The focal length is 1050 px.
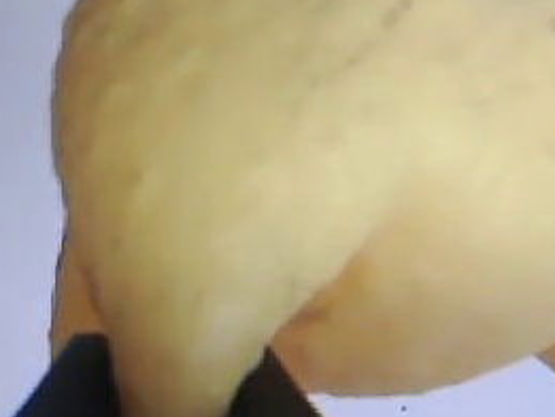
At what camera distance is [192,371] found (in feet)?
0.329

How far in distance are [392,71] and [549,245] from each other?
26 millimetres

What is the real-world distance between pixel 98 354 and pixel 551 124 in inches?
2.10

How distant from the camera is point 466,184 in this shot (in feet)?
0.362

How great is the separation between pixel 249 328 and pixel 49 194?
325 millimetres

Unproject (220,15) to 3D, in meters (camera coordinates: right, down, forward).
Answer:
(-0.006, -0.019, 0.104)

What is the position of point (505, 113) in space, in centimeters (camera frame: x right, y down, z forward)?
(2.3, -1.0, 11.3)

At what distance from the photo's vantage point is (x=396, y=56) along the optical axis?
0.357 feet

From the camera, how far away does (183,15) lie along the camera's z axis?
0.340 feet

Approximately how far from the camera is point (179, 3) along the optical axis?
10.4cm

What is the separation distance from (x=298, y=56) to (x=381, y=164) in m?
0.014

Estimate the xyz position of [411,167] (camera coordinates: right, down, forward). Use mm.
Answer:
(13, -4, 108)

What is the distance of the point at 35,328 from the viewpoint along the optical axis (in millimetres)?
403

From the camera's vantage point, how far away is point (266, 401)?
100mm

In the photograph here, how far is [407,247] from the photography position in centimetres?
11.3

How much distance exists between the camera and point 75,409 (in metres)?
0.095
